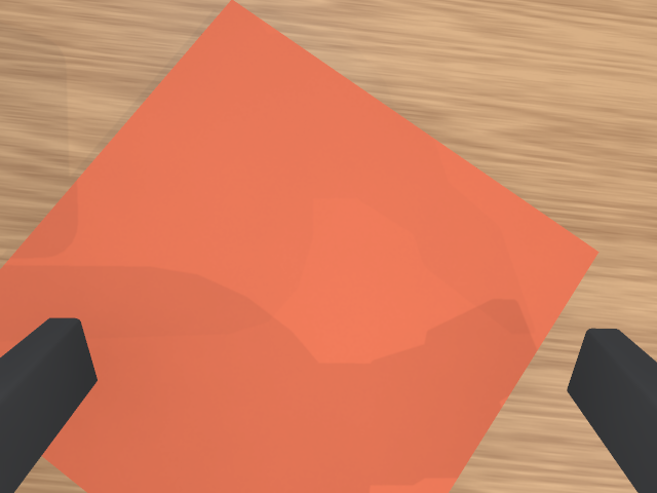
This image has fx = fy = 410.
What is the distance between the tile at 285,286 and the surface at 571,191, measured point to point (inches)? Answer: 2.9 in.
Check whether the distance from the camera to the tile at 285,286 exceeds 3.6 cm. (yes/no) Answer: Yes.
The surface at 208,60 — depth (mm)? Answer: 94 mm.
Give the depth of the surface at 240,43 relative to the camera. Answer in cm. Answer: 9.5 cm.
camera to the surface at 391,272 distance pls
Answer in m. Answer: 0.088 m.
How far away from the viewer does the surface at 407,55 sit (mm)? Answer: 105 mm.
